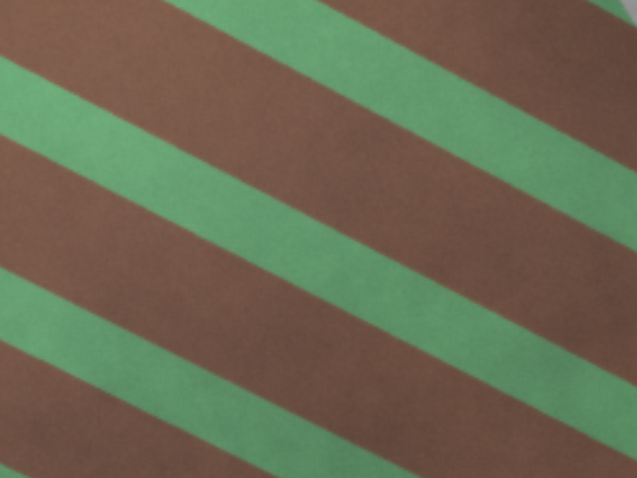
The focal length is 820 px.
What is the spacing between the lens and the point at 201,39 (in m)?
0.15

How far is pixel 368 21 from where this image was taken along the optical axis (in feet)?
0.49

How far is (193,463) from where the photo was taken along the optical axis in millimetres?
167

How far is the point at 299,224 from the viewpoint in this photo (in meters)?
0.16

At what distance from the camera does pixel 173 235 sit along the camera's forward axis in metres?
0.16

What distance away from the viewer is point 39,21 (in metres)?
0.15

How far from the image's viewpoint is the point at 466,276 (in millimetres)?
157

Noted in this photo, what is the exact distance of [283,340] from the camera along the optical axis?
0.530 ft
